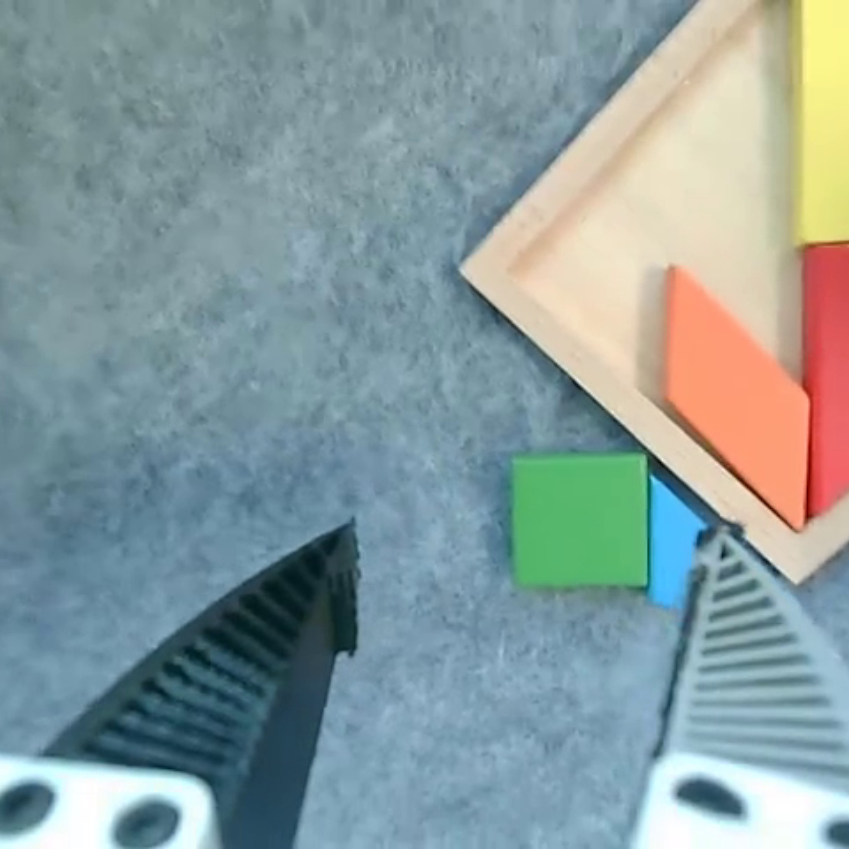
Centring the blue triangle horizontally in the frame: does it need to travel right or left?
left
Is the green square too wide for a parallel gripper with a 7 centimetres stroke? Return a boolean.
false
in the picture, is the square wooden tray seen at (x=676, y=175) down or up relative to the green square?
up
For reaching the blue triangle, does the square wooden tray seen at (x=676, y=175) go up or down in the picture?
down
